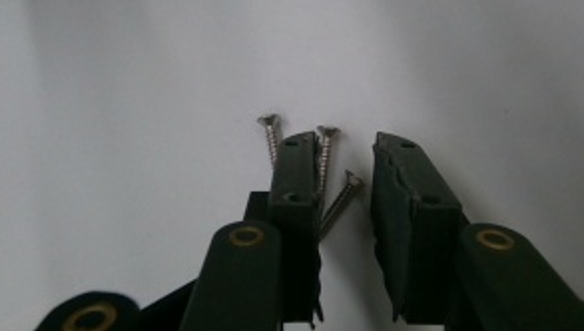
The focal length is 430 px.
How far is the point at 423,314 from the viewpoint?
76 mm

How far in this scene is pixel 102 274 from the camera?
13.1 cm

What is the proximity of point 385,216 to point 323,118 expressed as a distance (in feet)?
0.162

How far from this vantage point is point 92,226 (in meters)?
0.135

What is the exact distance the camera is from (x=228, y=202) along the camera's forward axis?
5.05 inches

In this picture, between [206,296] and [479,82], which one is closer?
[206,296]

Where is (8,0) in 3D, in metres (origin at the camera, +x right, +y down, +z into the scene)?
(-0.107, -0.062, 0.162)

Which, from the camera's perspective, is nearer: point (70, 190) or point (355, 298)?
point (355, 298)

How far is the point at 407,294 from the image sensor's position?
2.97 inches

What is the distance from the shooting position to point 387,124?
0.407 ft

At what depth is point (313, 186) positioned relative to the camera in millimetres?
81

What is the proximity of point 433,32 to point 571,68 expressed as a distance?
0.128 feet

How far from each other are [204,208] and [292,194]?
5.9cm

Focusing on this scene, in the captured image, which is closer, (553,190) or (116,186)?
(553,190)

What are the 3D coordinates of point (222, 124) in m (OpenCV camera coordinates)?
(-0.021, -0.013, 0.134)

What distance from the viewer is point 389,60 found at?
12.8 cm

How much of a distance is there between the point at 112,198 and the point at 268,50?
0.219ft

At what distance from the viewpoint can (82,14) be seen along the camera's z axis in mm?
154

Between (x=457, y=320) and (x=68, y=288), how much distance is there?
0.111 m

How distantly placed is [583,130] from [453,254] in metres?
0.071

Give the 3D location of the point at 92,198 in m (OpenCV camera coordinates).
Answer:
(-0.062, 0.010, 0.137)

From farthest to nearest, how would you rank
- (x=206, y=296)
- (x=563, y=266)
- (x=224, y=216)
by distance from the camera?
(x=224, y=216) → (x=563, y=266) → (x=206, y=296)

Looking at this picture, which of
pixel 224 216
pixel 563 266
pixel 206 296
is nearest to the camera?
pixel 206 296
